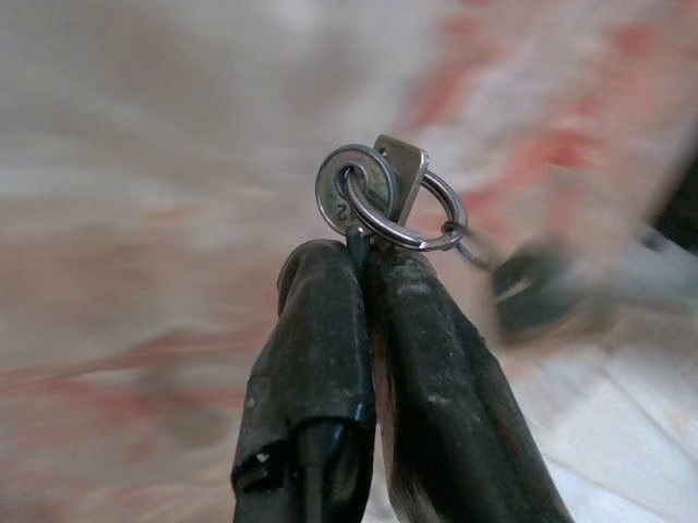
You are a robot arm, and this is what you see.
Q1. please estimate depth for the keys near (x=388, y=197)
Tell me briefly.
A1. 92 mm or so.

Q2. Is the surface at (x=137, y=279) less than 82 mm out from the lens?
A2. No

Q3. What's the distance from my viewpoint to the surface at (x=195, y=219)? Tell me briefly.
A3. 179 mm from the camera.

